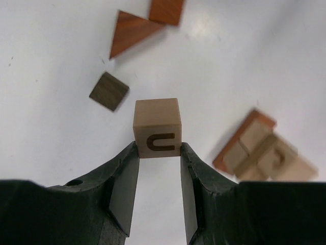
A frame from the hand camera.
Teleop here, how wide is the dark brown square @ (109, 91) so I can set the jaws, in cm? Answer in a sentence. A grasp on the dark brown square @ (109, 91) requires a jaw opening of about 3.1 centimetres.
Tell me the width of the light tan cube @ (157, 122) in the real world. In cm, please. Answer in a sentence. The light tan cube @ (157, 122) has a width of 3.1 centimetres.
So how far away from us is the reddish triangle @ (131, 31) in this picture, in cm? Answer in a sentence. The reddish triangle @ (131, 31) has a depth from the camera of 16.9 centimetres.
